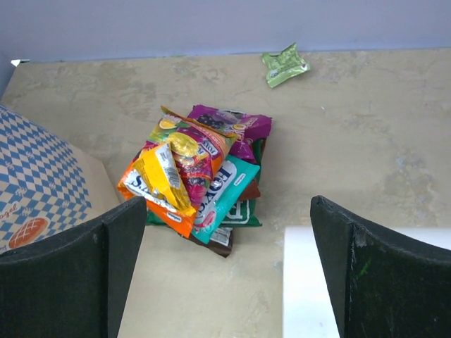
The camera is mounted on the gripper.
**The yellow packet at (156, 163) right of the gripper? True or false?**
false

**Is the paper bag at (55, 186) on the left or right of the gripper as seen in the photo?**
left

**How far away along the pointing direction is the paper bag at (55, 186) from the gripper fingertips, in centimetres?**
14.4

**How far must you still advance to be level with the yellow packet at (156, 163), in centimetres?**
15.4

